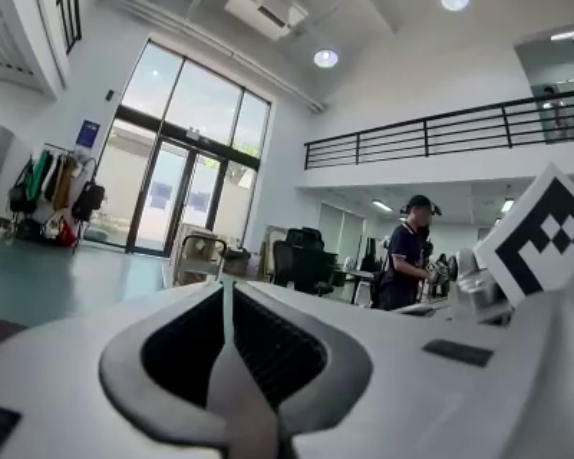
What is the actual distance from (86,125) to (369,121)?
19.787 ft

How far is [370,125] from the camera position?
487.7 centimetres

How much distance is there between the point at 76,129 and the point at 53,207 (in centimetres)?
141.3

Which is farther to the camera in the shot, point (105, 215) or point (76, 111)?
point (105, 215)

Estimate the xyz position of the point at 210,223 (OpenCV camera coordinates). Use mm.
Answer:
(-1707, -107, 4729)

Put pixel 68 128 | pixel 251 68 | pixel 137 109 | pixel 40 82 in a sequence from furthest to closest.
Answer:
pixel 251 68
pixel 137 109
pixel 68 128
pixel 40 82

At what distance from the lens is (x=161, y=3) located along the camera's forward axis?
2.468 meters

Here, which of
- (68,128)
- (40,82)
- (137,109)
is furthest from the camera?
(137,109)

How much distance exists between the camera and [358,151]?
5056 mm

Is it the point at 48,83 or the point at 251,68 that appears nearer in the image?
the point at 48,83

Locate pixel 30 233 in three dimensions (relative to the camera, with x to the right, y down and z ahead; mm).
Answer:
(-3738, 324, 1919)

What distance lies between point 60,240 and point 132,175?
5.773ft

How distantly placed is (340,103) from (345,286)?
17.534 feet

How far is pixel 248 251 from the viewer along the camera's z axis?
5.316m

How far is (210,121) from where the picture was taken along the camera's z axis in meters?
4.331

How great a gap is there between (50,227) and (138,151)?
2126 mm

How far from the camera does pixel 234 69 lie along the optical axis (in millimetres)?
4209

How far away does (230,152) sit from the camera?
15.784 feet

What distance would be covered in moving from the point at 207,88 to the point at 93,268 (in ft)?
14.620

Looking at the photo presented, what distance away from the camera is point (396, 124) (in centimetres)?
438.7

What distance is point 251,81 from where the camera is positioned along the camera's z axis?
15.068 feet

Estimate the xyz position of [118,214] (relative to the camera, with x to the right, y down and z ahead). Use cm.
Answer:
(-309.5, -14.9, 329.5)
